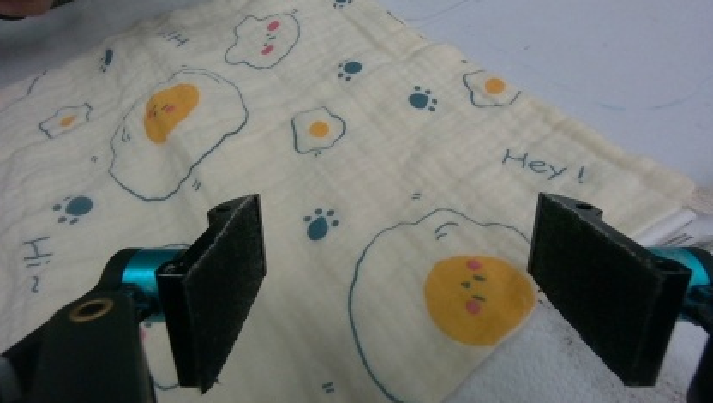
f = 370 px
the cloth near (x=338, y=126) depth	18.7 cm.
less depth (point (x=605, y=95) vs point (x=708, y=187))	Point (x=708, y=187).
further back: point (x=629, y=355) or point (x=383, y=230)	Point (x=383, y=230).
measured depth of point (x=343, y=287)	13.9 cm.
depth to point (x=245, y=26)	25.1 cm.
depth of point (x=609, y=345)	7.3 cm.
